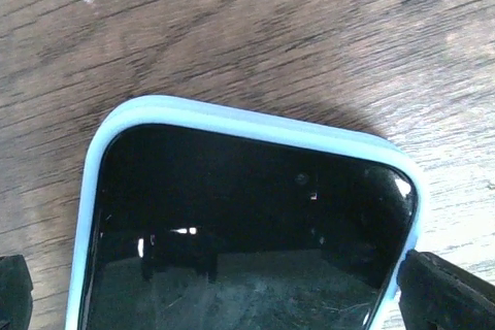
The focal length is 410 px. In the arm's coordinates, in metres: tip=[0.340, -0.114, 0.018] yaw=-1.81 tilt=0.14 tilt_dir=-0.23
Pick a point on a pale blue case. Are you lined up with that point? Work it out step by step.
Pale blue case: at (239, 241)
Where the gripper would land: (215, 278)
Offset right in the image ~ 0.006 m
Offset up in the image ~ 0.011 m
Image right, in the arm's axes = (cos(yaw), sin(yaw)) = (cos(-1.81), sin(-1.81)) = (-0.237, -0.972)
Image up, in the arm's axes = (-sin(yaw), cos(yaw)) = (0.972, -0.237)
Move = offset right * image right + offset up * image up = 0.006 * (-0.237, -0.972) + 0.011 * (0.972, -0.237) = (0.009, -0.008) m
Target = tip + move = (0.340, -0.114) + (0.009, -0.008) = (0.349, -0.122) m
Length of the move = sqrt(0.009**2 + (-0.008)**2) = 0.012 m
Lined up (within 0.02 m)? 0.012 < 0.02, so yes
